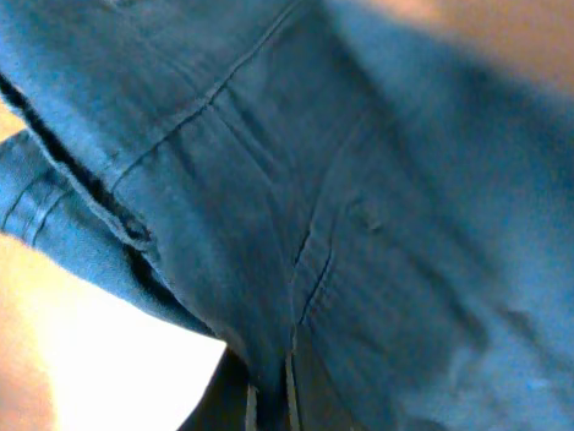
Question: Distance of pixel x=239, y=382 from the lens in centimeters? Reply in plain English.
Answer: The camera is separated from pixel x=239, y=382 by 7.0 centimetres.

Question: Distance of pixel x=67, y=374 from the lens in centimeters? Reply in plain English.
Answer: The camera is separated from pixel x=67, y=374 by 23.1 centimetres.

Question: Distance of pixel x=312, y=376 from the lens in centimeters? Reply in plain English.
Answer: The camera is separated from pixel x=312, y=376 by 7.2 centimetres.

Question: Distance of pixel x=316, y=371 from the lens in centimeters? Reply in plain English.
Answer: The camera is separated from pixel x=316, y=371 by 7.4 centimetres.

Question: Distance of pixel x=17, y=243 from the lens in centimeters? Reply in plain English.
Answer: The camera is separated from pixel x=17, y=243 by 23.7 centimetres.

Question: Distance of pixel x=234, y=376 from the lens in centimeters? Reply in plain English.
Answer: The camera is separated from pixel x=234, y=376 by 7.2 centimetres.

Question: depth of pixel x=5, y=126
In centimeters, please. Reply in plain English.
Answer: The z-distance from the camera to pixel x=5, y=126 is 24.1 centimetres.

